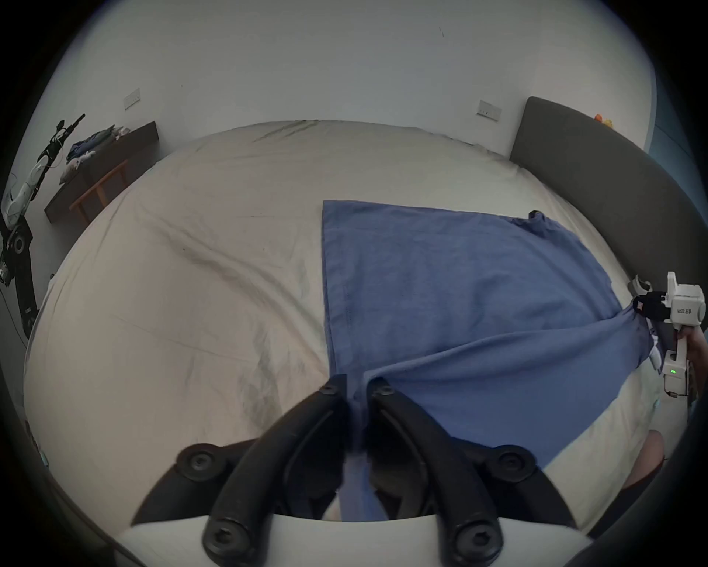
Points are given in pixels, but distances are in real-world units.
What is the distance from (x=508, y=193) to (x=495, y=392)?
0.563 metres

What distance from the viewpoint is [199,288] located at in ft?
0.623

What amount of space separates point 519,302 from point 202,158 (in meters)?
0.889

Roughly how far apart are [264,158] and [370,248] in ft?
1.413

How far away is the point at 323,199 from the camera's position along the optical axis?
12.39 inches

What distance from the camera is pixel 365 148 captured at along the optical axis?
53.0cm

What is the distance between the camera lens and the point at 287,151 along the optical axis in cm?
48.3

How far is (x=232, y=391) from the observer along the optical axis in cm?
13.2

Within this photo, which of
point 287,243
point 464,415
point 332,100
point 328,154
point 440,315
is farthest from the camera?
point 332,100

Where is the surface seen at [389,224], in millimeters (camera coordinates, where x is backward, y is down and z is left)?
(-269, -80, -46)

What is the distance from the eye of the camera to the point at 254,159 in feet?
1.464

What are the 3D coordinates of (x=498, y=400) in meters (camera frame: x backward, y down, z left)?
(-0.134, 0.099, -0.123)

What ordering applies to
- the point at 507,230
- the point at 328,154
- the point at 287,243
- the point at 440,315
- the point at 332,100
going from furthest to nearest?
the point at 332,100
the point at 328,154
the point at 507,230
the point at 287,243
the point at 440,315

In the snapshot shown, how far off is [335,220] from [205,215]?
0.221 meters

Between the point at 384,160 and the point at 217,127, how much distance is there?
1.052 m

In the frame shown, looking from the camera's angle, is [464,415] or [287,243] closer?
[464,415]

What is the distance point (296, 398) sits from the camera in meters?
0.136

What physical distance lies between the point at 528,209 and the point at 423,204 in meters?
0.355

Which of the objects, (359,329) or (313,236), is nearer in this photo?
(359,329)

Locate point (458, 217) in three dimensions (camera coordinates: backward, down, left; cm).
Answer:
(-29.8, -10.6, -16.6)

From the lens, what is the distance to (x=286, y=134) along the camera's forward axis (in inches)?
24.88

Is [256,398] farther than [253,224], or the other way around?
[253,224]

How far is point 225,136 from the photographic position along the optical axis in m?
0.703
